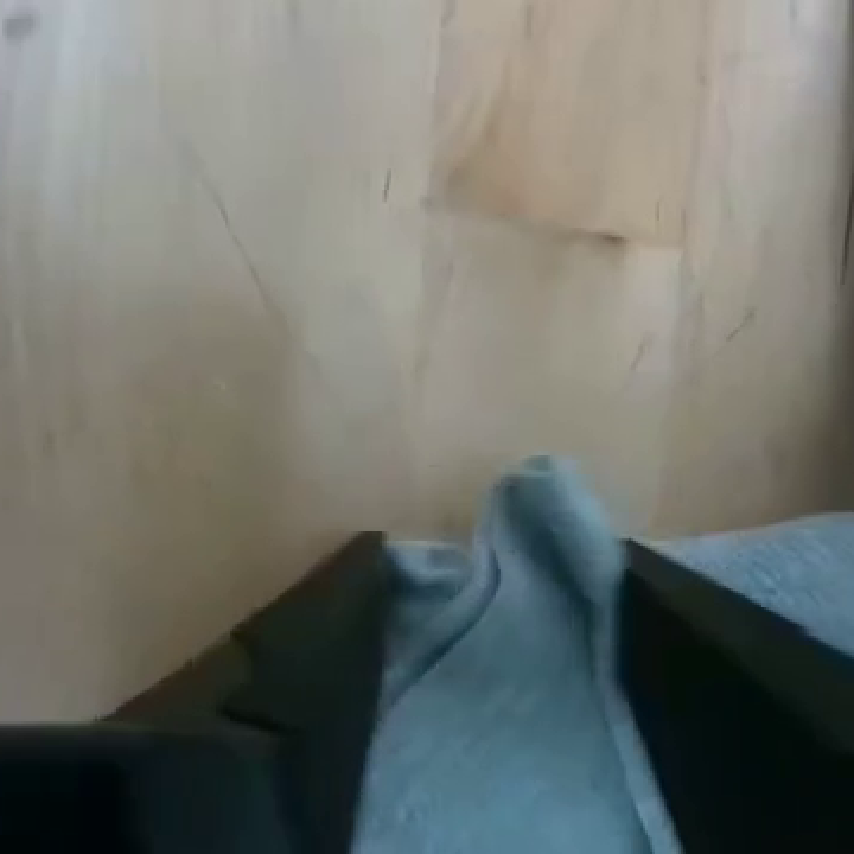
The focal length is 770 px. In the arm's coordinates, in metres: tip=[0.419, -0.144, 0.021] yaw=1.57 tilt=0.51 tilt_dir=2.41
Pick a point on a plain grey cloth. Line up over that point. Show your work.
Plain grey cloth: at (539, 513)
Where the gripper would land: (497, 568)
Gap right in the image ≈ 0.007 m
Gap up in the image ≈ 0.008 m
Image right, in the arm's axes = (cos(yaw), sin(yaw)) = (cos(1.57), sin(1.57)) = (0.001, 1.000)
Image up, in the arm's axes = (-sin(yaw), cos(yaw)) = (-1.000, 0.001)
Move = gap right * image right + gap up * image up = 0.007 * (0.001, 1.000) + 0.008 * (-1.000, 0.001) = (-0.008, 0.007) m
Goal = tip + move = (0.419, -0.144) + (-0.008, 0.007) = (0.411, -0.137) m
Distance to move = sqrt((-0.008)^2 + 0.007^2) = 0.011 m
Lined up to begin with (within 0.02 m)? 0.011 < 0.02, so yes
